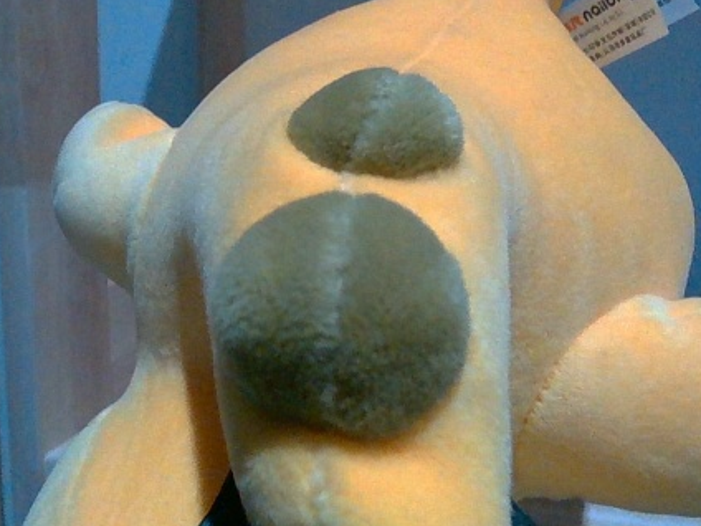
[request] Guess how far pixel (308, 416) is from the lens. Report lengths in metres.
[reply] 0.064 metres
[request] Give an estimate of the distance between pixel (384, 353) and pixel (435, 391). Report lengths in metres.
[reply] 0.007 metres
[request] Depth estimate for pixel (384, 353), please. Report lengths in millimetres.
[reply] 64 millimetres
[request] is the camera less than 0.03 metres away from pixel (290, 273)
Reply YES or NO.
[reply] NO
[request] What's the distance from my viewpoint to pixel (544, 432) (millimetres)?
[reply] 118 millimetres
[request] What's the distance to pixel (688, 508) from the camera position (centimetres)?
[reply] 12.2 centimetres
